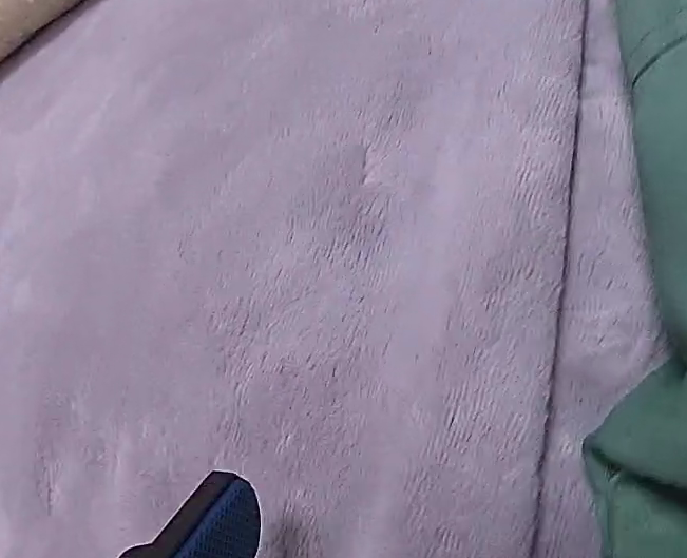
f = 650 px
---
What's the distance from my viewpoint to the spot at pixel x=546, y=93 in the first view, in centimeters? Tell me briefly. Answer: 16.2cm, roughly.
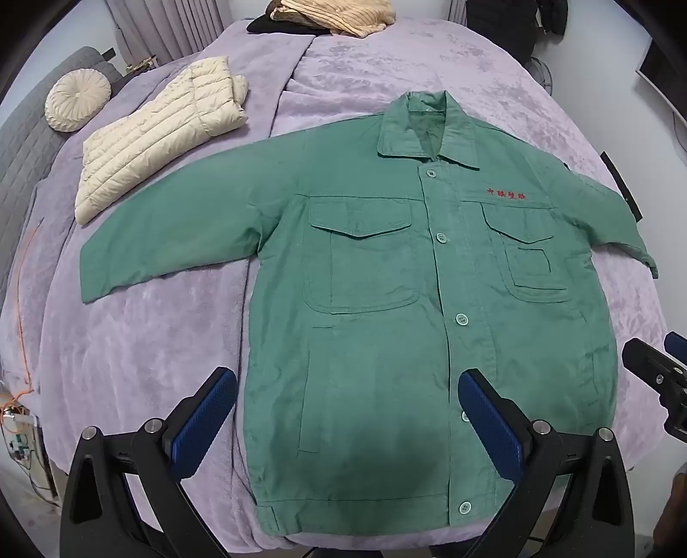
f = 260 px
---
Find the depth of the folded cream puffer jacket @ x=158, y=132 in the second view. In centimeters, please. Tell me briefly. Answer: Roughly 33.6cm.
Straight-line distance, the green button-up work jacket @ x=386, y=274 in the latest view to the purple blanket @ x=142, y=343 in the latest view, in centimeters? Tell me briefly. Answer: Roughly 35.6cm in a straight line.
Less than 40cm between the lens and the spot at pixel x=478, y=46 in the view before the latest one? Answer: yes
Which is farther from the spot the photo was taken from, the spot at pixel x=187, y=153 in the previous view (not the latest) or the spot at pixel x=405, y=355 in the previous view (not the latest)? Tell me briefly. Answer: The spot at pixel x=187, y=153 in the previous view (not the latest).
